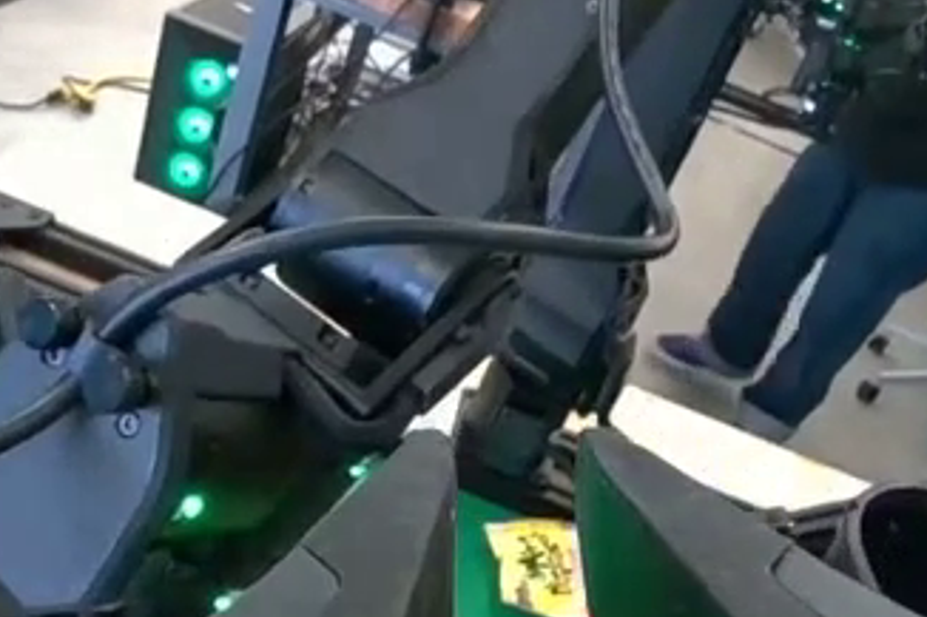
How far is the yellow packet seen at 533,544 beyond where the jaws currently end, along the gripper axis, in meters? 0.341
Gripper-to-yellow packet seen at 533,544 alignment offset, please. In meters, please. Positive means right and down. +0.040, +0.239
